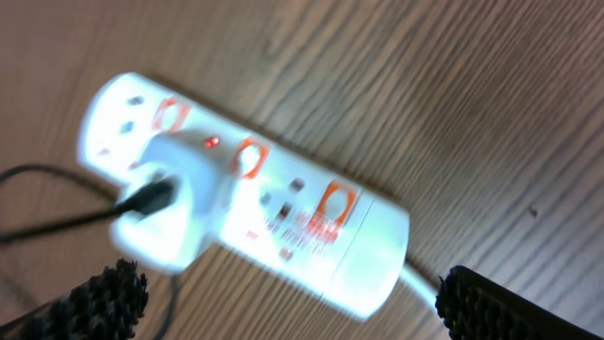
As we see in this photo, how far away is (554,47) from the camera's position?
0.15 meters

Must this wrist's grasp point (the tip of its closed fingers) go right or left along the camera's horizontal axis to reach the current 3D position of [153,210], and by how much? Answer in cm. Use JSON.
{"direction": "left", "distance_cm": 6.4}

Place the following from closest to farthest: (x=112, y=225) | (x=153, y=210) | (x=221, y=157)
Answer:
(x=153, y=210), (x=221, y=157), (x=112, y=225)

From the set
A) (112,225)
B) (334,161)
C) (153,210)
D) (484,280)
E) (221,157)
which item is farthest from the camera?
(112,225)

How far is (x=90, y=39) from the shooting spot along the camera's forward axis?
21.0 centimetres

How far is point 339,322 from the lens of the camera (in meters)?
0.20

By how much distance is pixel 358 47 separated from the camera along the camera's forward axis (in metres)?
0.17

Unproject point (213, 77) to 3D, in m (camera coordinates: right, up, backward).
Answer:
(-0.054, 0.057, -0.193)

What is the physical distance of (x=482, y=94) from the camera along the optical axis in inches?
6.34

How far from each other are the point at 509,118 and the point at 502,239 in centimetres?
6.8

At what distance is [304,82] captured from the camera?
0.593 ft

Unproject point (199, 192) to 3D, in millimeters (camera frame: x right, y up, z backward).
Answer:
(-47, -11, -145)

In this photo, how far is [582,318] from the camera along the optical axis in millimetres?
169

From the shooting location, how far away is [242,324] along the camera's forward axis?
0.22 m

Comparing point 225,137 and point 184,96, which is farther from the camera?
point 184,96

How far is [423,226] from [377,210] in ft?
0.13

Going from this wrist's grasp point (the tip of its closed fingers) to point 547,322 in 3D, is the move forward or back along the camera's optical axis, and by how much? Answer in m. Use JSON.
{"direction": "back", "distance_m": 0.034}

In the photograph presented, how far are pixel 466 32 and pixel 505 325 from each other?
0.473ft

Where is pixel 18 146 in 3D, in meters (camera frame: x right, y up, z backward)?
(-0.223, 0.017, -0.240)

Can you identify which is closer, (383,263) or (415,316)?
(383,263)

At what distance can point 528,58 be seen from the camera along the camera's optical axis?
15.4cm

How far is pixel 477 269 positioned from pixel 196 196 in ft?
0.53

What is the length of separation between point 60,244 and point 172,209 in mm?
173

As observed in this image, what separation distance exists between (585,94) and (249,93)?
17.8 centimetres

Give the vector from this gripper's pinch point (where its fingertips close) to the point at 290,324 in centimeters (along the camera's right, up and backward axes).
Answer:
(-0.6, -7.4, -11.8)

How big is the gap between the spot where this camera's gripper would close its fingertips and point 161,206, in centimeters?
7.8

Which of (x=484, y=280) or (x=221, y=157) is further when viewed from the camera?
(x=221, y=157)
